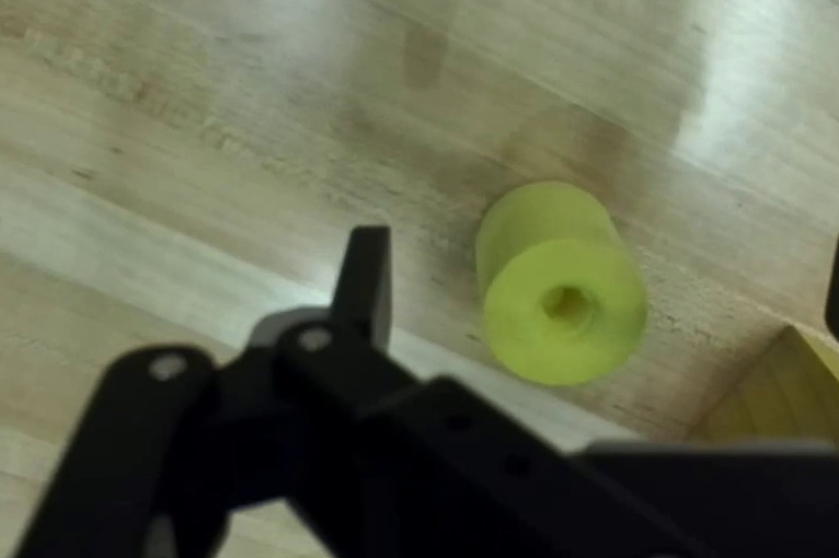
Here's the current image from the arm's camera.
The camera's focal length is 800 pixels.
If a cursor moved straight across the picture from left to right, would it pass the yellow cylinder at (555,268) before the yellow block at (803,397)?
(A) no (B) yes
Answer:
B
If a reach ended at the yellow cylinder at (555,268) instead of the yellow block at (803,397), which way must the arm go to fix it, left or right?
(A) left (B) right
Answer:
B
